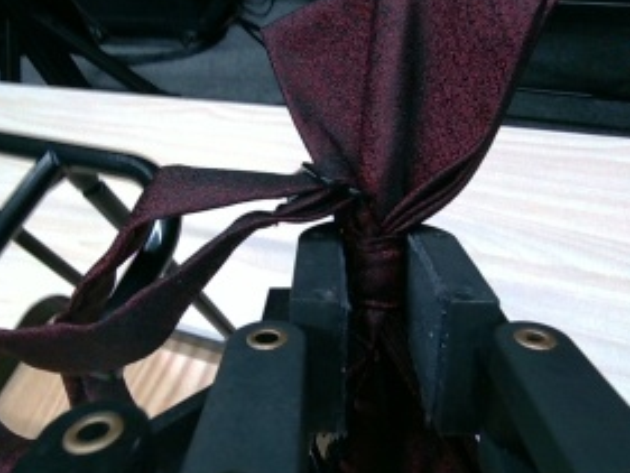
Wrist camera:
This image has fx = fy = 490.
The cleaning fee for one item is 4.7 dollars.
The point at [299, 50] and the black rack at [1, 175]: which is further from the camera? Probably the black rack at [1, 175].
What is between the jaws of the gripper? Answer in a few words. A dark red piece of fabric
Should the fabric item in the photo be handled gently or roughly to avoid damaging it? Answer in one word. Gently
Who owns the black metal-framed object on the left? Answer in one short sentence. I can't tell who owns it from the photo.
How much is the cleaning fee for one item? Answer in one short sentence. The cleaning fee is 4.7 dollars.
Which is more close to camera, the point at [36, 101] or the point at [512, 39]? The point at [512, 39] sits closer.
